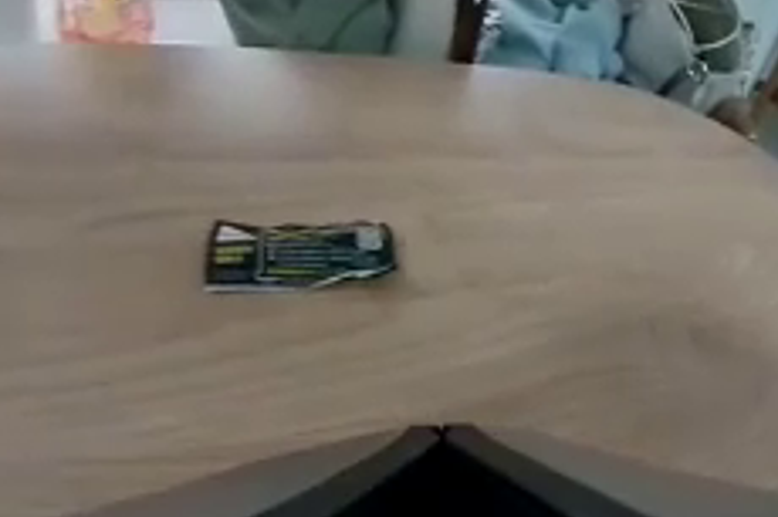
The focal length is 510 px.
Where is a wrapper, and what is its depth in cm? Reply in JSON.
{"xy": [295, 255], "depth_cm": 22.5}
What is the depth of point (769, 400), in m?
0.23
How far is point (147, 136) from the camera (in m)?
0.28
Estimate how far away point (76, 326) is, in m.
0.17
